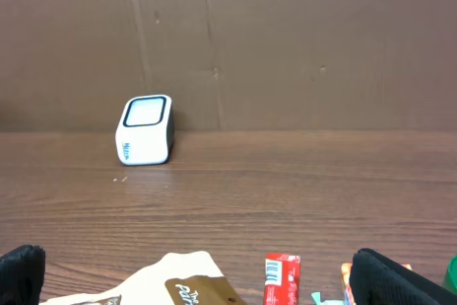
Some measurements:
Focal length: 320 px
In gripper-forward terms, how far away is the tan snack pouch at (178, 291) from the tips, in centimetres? About 12.6 cm along the axis.
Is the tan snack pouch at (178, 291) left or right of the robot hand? That's left.
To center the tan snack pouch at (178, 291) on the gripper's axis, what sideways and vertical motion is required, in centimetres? It's 1.8 cm to the left and 15.8 cm down.
